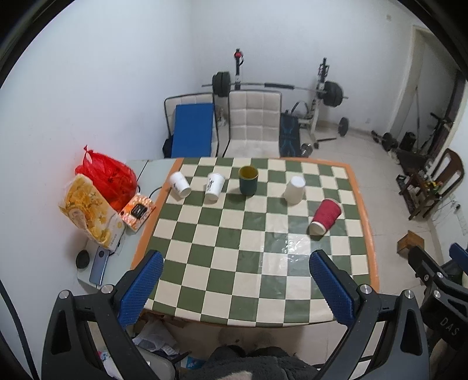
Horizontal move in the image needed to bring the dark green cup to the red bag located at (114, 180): left.
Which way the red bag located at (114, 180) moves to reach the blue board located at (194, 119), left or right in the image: right.
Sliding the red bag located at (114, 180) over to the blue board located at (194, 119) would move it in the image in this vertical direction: up.
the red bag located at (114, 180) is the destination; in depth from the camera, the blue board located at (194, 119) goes closer
